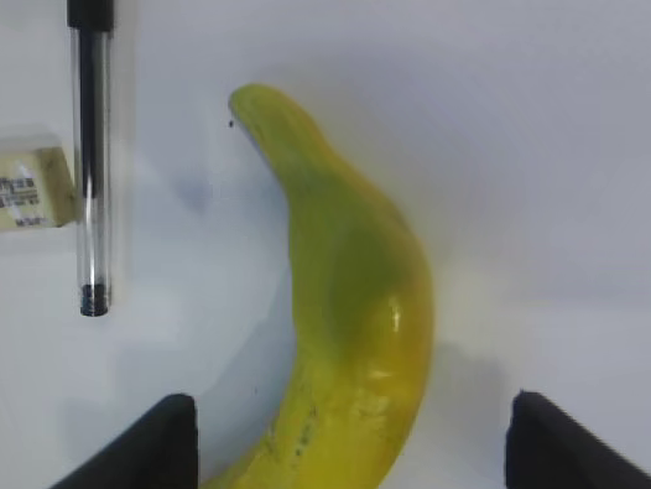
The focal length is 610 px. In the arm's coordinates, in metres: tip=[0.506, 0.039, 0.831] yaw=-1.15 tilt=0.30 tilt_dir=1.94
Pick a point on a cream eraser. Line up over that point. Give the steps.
Cream eraser: pixel (12, 190)
Spot straight below the gripper: (378, 388)
Offset right in the picture ≈ -0.112 m
Offset up in the picture ≈ 0.035 m
Picture right, in the arm's axes = (cos(yaw), sin(yaw)) = (cos(-1.15), sin(-1.15)) = (0.408, -0.913)
Picture up, in the arm's axes = (-sin(yaw), cos(yaw)) = (0.913, 0.408)
Move = offset right × picture right + offset up × picture up = -0.112 × (0.408, -0.913) + 0.035 × (0.913, 0.408) = (-0.014, 0.117) m
Target = tip + move = (0.506, 0.039) + (-0.014, 0.117) = (0.492, 0.156) m
Length of the move = √((-0.014)² + 0.117²) = 0.118 m
Lined up before the move (within 0.02 m)? 0.118 ≥ 0.02, so no
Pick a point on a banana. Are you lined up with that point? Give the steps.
Banana: pixel (357, 310)
Spot straight below the gripper: (378, 388)
Offset right in the picture ≈ -0.006 m
Offset up in the picture ≈ 0.017 m
Picture right, in the arm's axes = (cos(yaw), sin(yaw)) = (cos(-1.15), sin(-1.15)) = (0.408, -0.913)
Picture up, in the arm's axes = (-sin(yaw), cos(yaw)) = (0.913, 0.408)
Move = offset right × picture right + offset up × picture up = -0.006 × (0.408, -0.913) + 0.017 × (0.913, 0.408) = (0.013, 0.012) m
Target = tip + move = (0.506, 0.039) + (0.013, 0.012) = (0.519, 0.051) m
Length of the move = √(0.013² + 0.012²) = 0.018 m
Lined up (within 0.02 m)? 0.018 < 0.02, so yes
